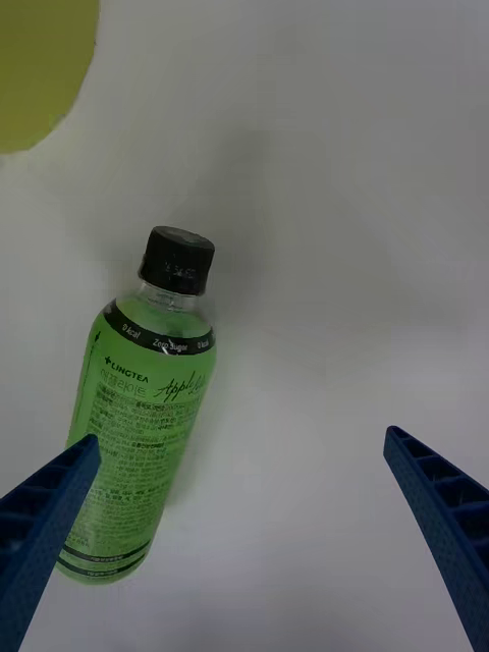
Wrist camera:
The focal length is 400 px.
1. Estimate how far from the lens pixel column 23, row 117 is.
About 21.2 centimetres.
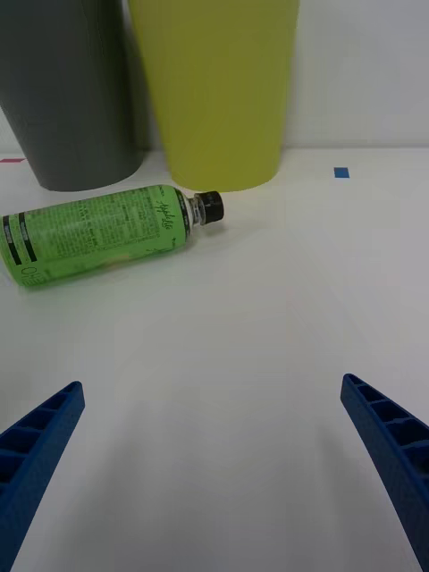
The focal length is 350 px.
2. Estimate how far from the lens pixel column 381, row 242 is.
About 34.2 centimetres.
